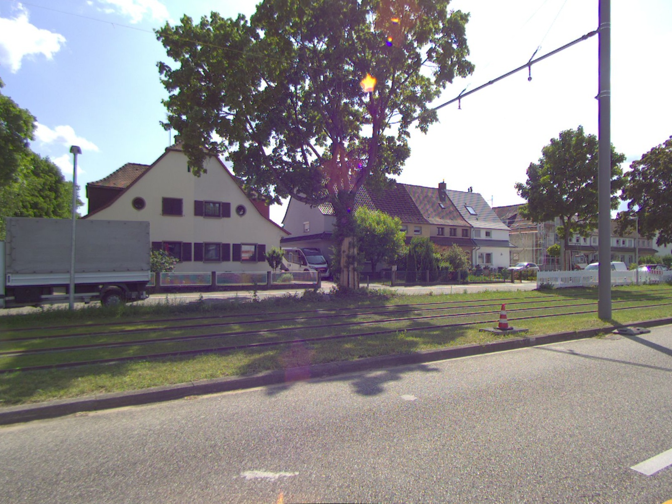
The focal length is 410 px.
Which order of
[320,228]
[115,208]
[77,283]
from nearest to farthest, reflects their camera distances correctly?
1. [77,283]
2. [115,208]
3. [320,228]

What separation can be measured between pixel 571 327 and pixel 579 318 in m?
1.97

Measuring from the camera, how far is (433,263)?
3091 centimetres

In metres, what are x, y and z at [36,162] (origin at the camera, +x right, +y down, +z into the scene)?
(-26.89, -7.74, 37.17)

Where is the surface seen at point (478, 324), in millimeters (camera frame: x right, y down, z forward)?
(3086, 1512, 8929)

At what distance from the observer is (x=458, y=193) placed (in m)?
51.5

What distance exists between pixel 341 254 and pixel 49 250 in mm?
10388

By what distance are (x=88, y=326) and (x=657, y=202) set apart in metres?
39.6

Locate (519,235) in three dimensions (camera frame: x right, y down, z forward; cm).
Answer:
(2446, -208, 5504)

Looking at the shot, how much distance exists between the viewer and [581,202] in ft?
79.5

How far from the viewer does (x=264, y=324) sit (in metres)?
9.95

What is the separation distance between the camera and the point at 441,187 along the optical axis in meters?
51.1

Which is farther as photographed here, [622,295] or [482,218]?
[482,218]

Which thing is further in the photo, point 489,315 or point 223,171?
point 223,171

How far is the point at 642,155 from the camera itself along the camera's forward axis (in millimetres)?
35642

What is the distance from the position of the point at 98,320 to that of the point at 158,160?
1886 centimetres

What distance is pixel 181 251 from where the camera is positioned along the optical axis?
2733 centimetres

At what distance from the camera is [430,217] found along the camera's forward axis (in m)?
44.9

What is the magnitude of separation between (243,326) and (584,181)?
23.2 meters

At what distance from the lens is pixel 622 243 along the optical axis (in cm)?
6523

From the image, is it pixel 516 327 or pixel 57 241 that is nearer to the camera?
pixel 516 327

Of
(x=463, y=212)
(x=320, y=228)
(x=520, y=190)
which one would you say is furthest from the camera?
(x=463, y=212)

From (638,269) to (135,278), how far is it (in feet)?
108
